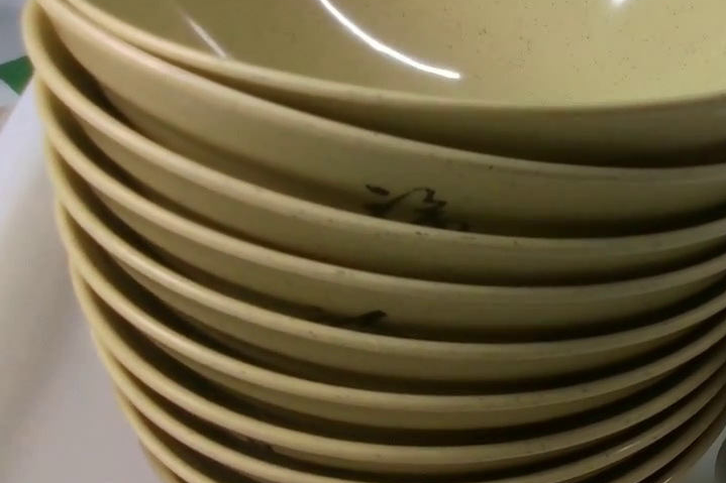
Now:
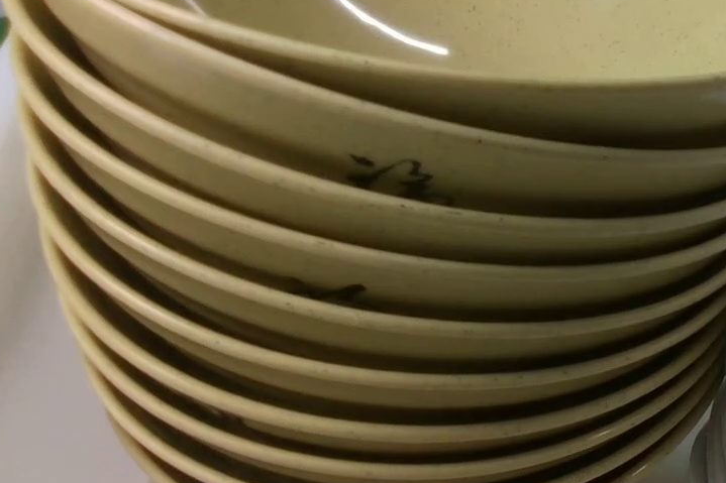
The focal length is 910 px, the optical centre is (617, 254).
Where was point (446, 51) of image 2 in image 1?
[459, 75]
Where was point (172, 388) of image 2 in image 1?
[201, 417]
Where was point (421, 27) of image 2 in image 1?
[433, 53]
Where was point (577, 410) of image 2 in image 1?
[598, 427]
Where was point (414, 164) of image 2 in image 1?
[428, 192]
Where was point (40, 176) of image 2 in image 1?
[68, 215]
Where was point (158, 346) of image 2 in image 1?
[186, 376]
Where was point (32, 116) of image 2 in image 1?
[58, 157]
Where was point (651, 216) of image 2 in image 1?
[664, 232]
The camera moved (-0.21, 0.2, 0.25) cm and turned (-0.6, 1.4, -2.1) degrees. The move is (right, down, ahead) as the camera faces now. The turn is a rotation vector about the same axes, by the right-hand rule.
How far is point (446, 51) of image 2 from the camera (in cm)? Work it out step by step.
In image 1: (459, 75)
Lens distortion: small
Corrected for the turn = (459, 75) rotated by (0.6, -1.4, 2.1) degrees = (443, 58)
Shift in y = 58 - 51 = 7 px, too small to triangulate
Estimated depth: about 34.1 cm
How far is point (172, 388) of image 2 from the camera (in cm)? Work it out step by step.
In image 1: (201, 417)
Lens distortion: small
Corrected for the turn = (201, 417) rotated by (0.6, -1.4, 2.1) degrees = (169, 393)
Shift in y = 393 - 388 = 5 px, too small to triangulate
Estimated depth: about 22.1 cm
